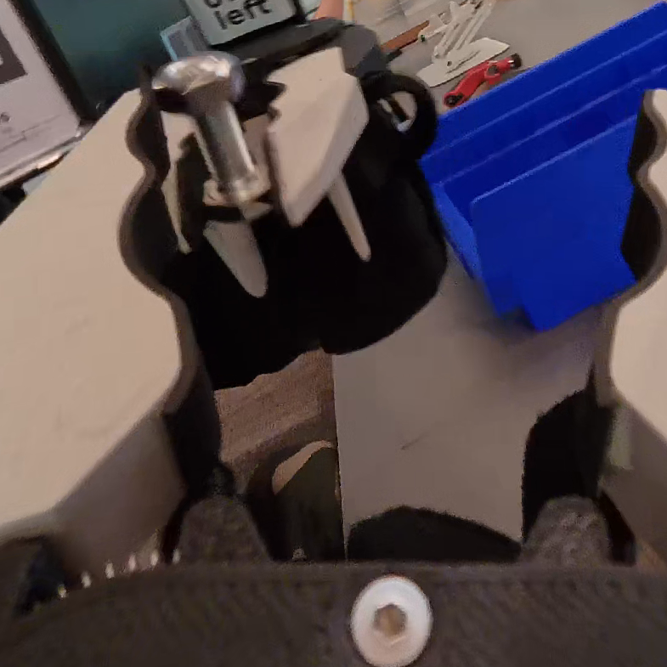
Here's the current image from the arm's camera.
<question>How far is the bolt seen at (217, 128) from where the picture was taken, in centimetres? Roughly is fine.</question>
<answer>From where the picture was taken, the bolt seen at (217, 128) is about 15 cm away.</answer>
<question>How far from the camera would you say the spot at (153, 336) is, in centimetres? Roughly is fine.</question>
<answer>The distance between the lens and the spot at (153, 336) is 8 cm.</answer>
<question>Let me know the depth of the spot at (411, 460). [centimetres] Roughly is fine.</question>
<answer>The camera is separated from the spot at (411, 460) by 40 cm.</answer>
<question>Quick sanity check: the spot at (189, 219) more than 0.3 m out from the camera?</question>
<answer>no</answer>
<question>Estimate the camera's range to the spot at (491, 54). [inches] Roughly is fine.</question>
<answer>The estimated depth of the spot at (491, 54) from the camera is 46 in.</answer>
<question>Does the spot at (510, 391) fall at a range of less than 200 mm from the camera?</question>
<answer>no</answer>
